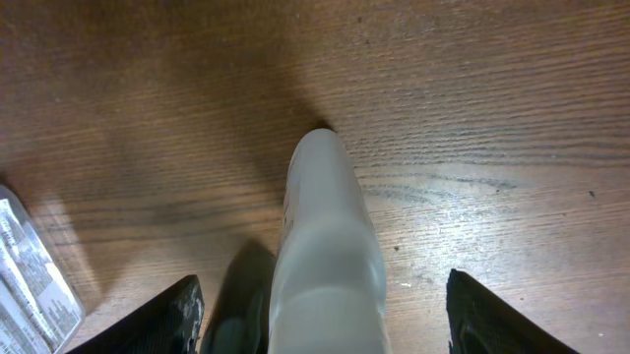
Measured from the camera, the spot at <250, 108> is sixteen centimetres away.
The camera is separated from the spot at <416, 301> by twenty-one centimetres.
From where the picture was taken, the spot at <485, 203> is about eighteen centimetres away.
